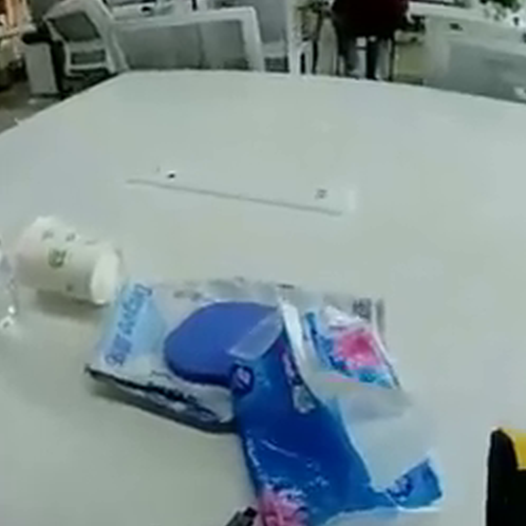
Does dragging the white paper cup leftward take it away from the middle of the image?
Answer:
yes
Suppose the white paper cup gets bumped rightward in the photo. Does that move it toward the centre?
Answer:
yes
